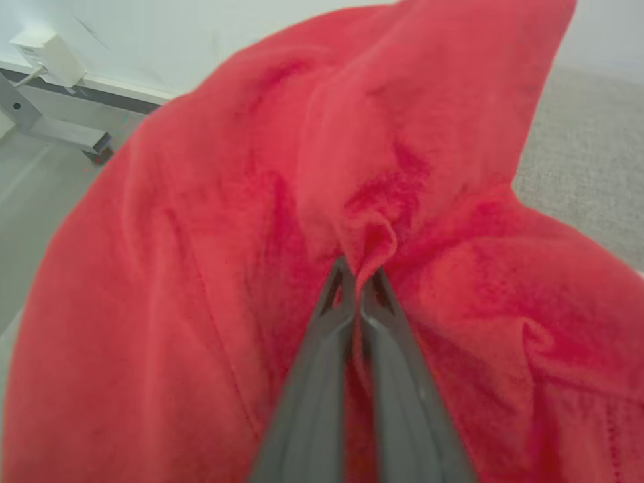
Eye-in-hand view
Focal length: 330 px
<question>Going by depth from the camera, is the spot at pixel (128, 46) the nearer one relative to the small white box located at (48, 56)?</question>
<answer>Yes.</answer>
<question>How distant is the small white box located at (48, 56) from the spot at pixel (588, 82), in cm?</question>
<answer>Roughly 78.0 cm.</answer>
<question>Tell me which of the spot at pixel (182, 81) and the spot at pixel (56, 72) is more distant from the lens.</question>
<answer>The spot at pixel (56, 72).</answer>
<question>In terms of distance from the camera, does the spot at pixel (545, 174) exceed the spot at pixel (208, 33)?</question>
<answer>No.</answer>
